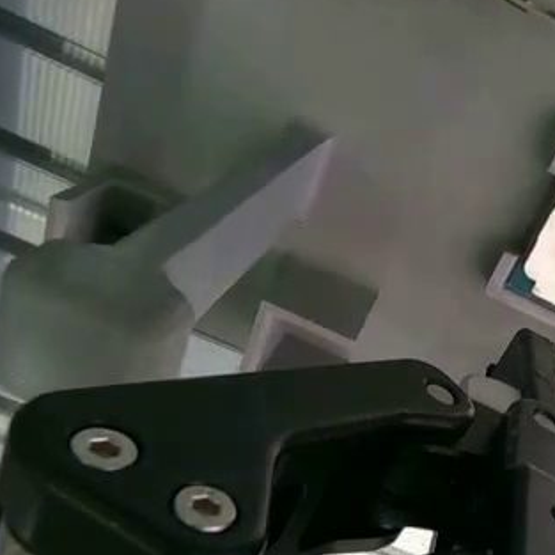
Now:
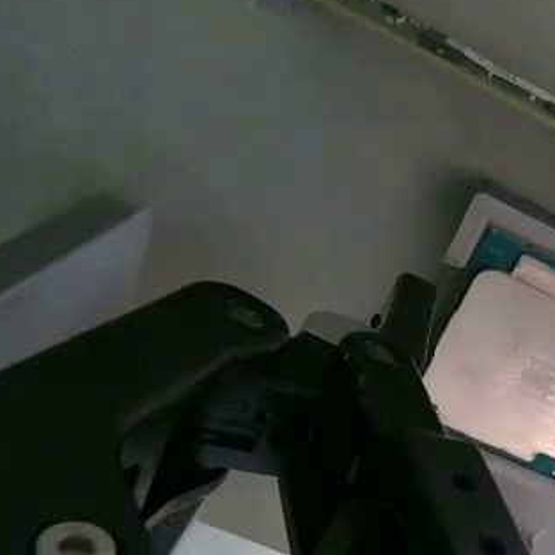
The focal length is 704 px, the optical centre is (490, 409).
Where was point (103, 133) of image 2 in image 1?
[308, 82]
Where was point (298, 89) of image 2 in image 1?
[450, 51]
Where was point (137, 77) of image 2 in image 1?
[337, 41]
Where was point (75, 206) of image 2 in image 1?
[282, 134]
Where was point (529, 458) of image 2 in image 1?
out of view
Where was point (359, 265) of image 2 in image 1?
[480, 179]
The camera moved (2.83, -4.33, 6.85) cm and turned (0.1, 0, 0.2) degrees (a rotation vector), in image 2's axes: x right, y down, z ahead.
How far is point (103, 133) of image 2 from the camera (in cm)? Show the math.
Match in image 1: (308, 82)
Lens distortion: small
With the camera's turn undone = (308, 82) rotated by (-0.1, 0, -0.2) degrees = (307, 84)
Disparity in x = 307 - 103 = 204 px
Pixels from centre = 307 - 490 = -183 px
Depth = (focal length · move right - pixels from centre · move ahead) / disparity = (704 · 2.83 - (-183) · 6.85) / 204 = (1992.32 - (-1253.55)) / 204 = 3245.87 / 204 = 15.9 cm
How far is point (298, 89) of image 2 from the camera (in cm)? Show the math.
Match in image 1: (450, 51)
Lens distortion: small
With the camera's turn undone = (450, 51) rotated by (-0.1, 0, -0.2) degrees = (449, 53)
Disparity in x = 449 - 298 = 151 px
Pixels from centre = 449 - 490 = -41 px
Depth = (focal length · move right - pixels from centre · move ahead) / disparity = (704 · 2.83 - (-41) · 6.85) / 151 = (1992.32 - (-280.85)) / 151 = 2273.17 / 151 = 15.1 cm
